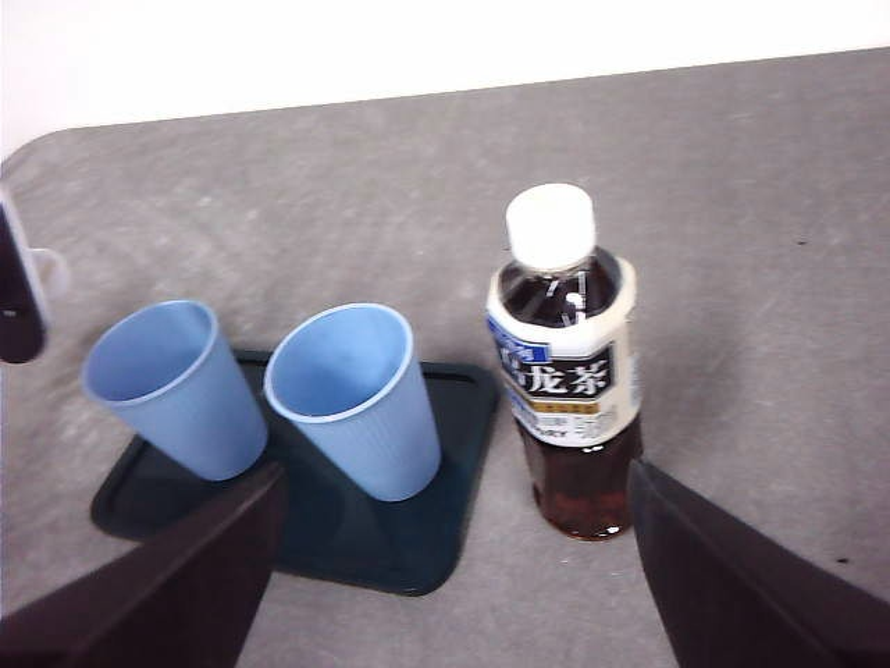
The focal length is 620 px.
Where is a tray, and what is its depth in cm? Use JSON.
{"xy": [419, 550], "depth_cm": 36.3}
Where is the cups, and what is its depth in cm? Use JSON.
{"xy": [182, 391], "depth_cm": 35.5}
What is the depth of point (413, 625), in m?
0.340
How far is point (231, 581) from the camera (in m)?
0.098
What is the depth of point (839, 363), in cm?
39.1
